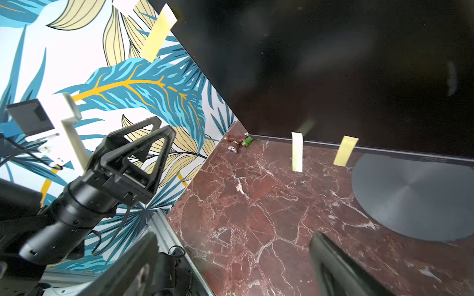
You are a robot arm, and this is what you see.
What distance lies between the yellow note at pixel (348, 144) and the tips of the gripper, in centimeters? No need to be exact. Digits only. -> 27
